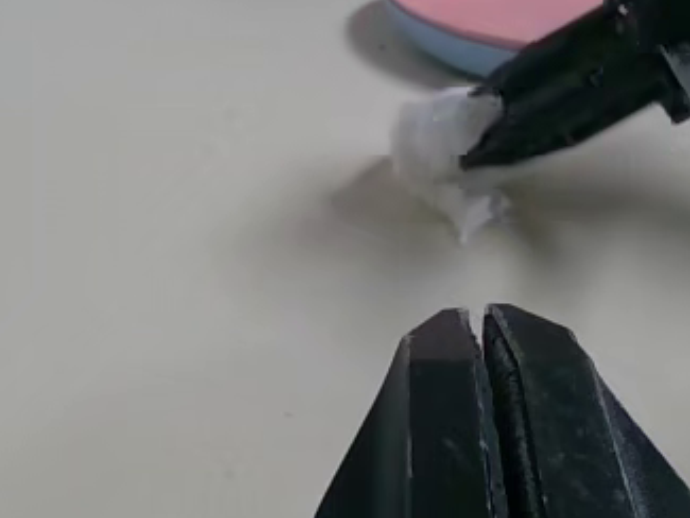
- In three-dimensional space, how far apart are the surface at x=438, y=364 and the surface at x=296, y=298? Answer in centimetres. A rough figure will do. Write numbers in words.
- Eighteen centimetres
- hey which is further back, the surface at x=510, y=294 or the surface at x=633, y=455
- The surface at x=510, y=294
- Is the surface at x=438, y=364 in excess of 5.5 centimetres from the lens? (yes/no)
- Yes
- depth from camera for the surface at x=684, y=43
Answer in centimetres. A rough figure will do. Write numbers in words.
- Twenty-four centimetres
